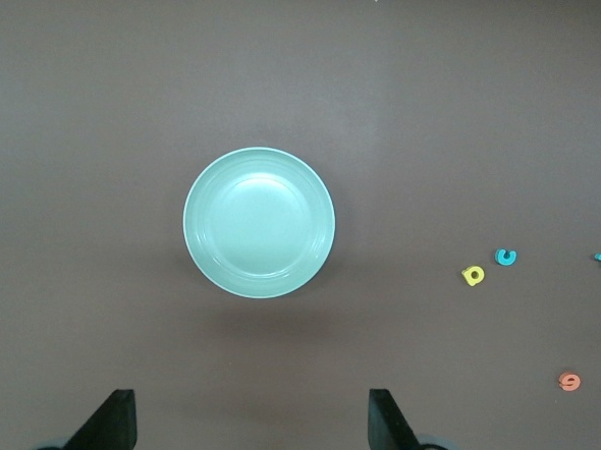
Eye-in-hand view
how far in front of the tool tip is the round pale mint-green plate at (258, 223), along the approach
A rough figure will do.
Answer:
Approximately 38 cm.
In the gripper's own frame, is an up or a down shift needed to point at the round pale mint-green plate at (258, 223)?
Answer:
Up.
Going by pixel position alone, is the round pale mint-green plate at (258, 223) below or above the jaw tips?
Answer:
Above.
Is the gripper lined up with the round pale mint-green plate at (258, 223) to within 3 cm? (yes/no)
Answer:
no
